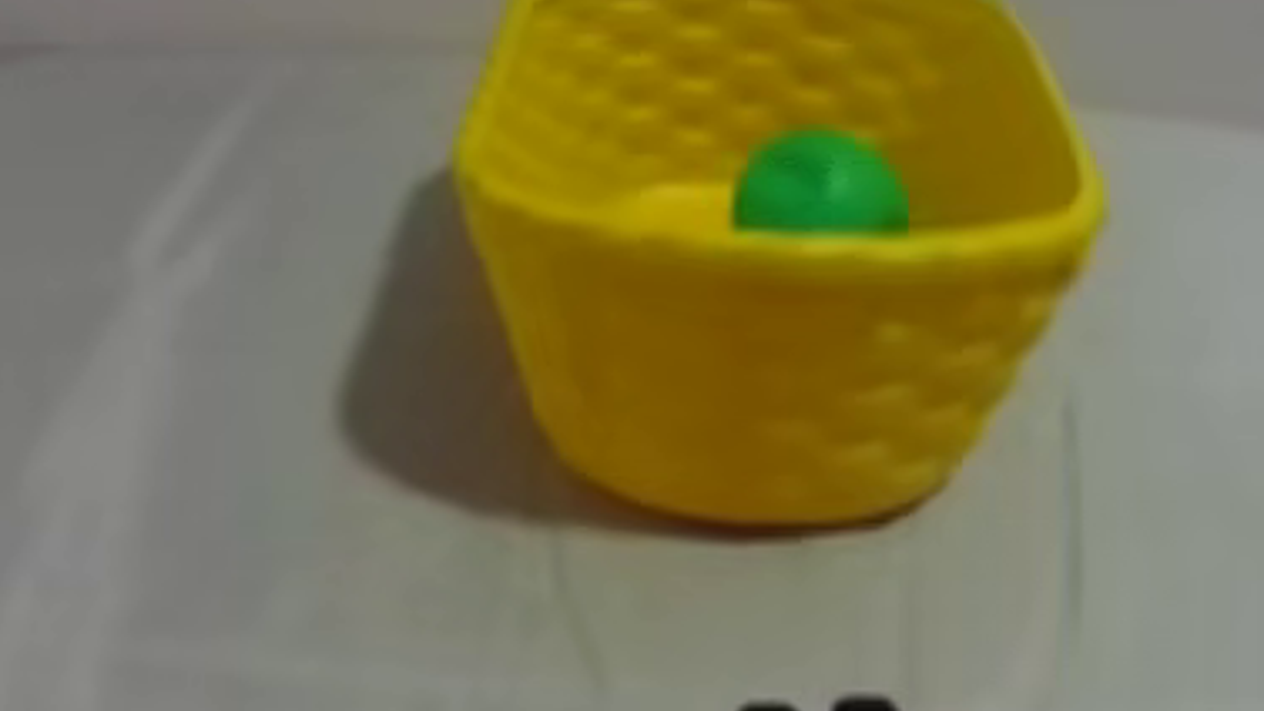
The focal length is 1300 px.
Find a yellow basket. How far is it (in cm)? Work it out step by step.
Position in the image: (766, 370)
Edge pixels: (456, 172), (1057, 296)
Apparent size = √((1057 − 456)² + (296 − 172)²) = 614 px
True size ≈ 17.1 cm
Depth = focal length × true size / apparent size = 1300 × 17.1 / 614 = 36.2 cm
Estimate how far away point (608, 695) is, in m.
0.355
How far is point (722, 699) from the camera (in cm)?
36.1
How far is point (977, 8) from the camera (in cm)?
49.2
